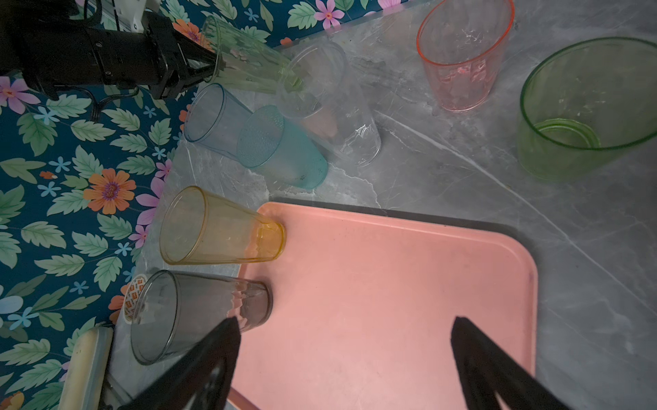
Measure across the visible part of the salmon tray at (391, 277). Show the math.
True size ≈ 30.3 cm
Opposite edges: (274, 306), (537, 322)
Apparent size = √((537 − 274)² + (322 − 306)²) = 263 px
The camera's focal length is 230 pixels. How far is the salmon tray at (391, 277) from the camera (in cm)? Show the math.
Distance from the camera = focal length × true size / apparent size = 230 × 30.3 / 263 = 26.5 cm
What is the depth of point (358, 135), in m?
0.269
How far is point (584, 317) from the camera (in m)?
0.195
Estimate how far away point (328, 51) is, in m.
0.232
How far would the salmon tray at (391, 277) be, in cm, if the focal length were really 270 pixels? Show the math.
Distance from the camera = focal length × true size / apparent size = 270 × 30.3 / 263 = 31.1 cm
